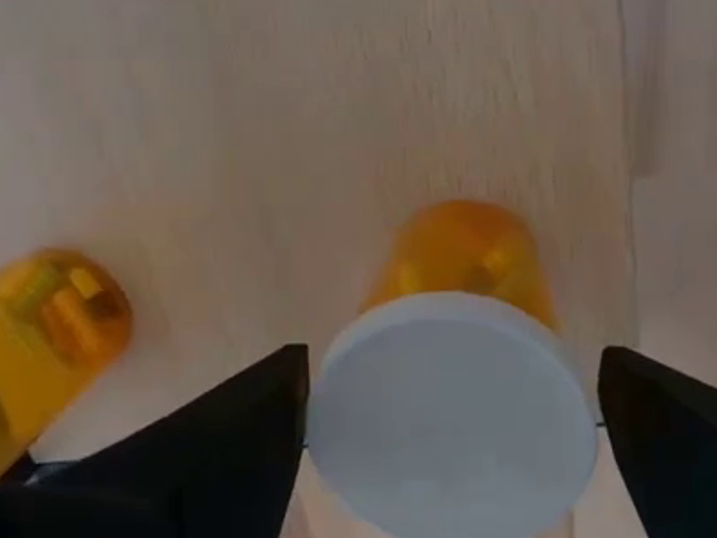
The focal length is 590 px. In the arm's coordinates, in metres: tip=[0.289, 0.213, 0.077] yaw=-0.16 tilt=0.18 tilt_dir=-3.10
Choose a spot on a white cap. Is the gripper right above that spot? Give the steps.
White cap: at (452, 434)
Where the gripper would land: (467, 376)
Offset right in the picture ≈ -0.001 m
Offset up in the picture ≈ 0.006 m (as if seen from straight overhead; perspective puts the point's pixel below the landing spot)
Picture right, in the arm's axes = (cos(yaw), sin(yaw)) = (cos(-0.16), sin(-0.16)) = (0.987, -0.159)
Picture up, in the arm's axes = (-sin(yaw), cos(yaw)) = (0.159, 0.987)
Move = offset right × picture right + offset up × picture up = -0.001 × (0.987, -0.159) + 0.006 × (0.159, 0.987) = (0.000, 0.006) m
New position = tip + move = (0.289, 0.213) + (0.000, 0.006) = (0.289, 0.219) m
Length of the move = √(0.000² + 0.006²) = 0.006 m
Lined up (within 0.02 m)? 0.006 < 0.02, so yes
